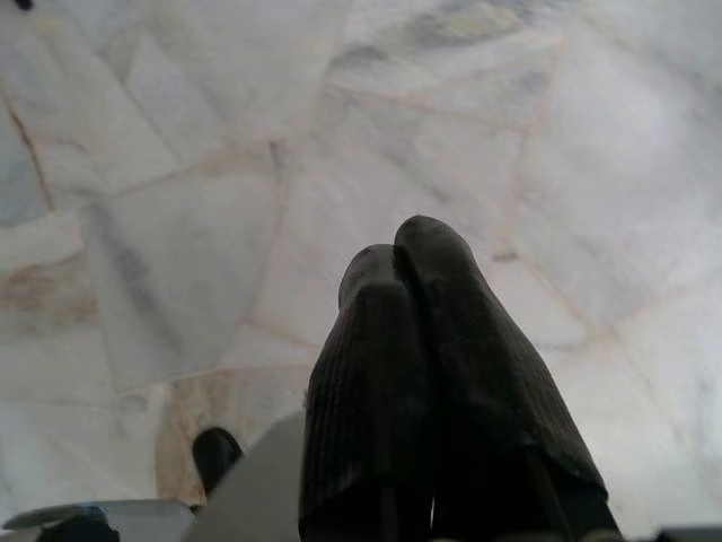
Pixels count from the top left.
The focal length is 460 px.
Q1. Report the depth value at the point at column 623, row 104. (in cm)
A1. 65.9 cm

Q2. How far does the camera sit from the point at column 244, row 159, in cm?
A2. 71.7 cm

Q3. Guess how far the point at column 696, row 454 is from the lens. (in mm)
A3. 609 mm

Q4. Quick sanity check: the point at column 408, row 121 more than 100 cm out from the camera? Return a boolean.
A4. false

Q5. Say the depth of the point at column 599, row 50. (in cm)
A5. 67.0 cm

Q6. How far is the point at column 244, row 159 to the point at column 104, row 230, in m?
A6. 0.265 m

